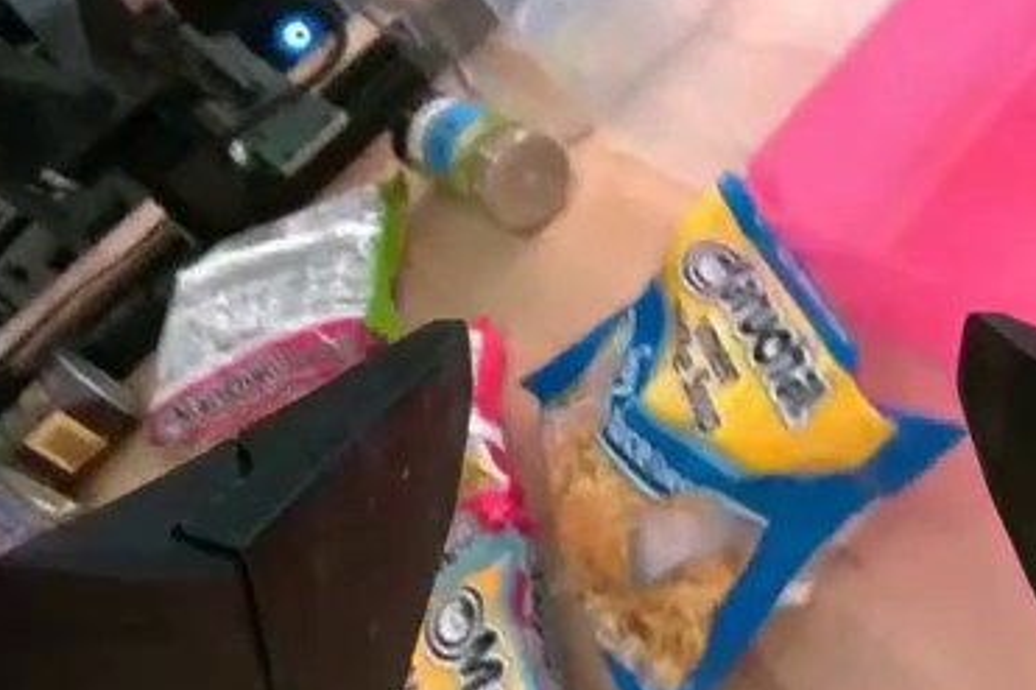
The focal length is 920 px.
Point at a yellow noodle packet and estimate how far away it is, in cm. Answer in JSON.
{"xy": [721, 442], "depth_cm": 23.0}
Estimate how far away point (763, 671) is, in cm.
24.7
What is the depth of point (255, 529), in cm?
6.1
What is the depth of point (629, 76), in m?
0.32
